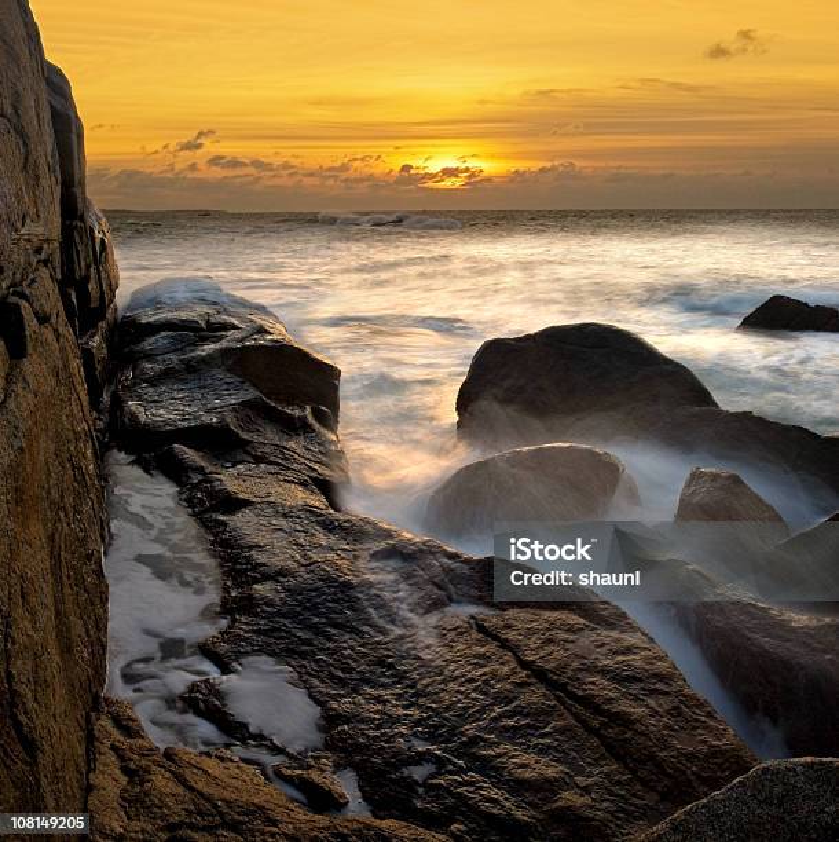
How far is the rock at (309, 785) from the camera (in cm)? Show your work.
Endpoints: (290, 759), (346, 808)
Real span ~ 24.4 cm
Apparent span = sqrt((346 - 290)**2 + (808 - 759)**2) = 74 px
Focal length ~ 900 px
Depth = focal length * real span / apparent span = 900 * 24.4 / 74 = 296.8 cm
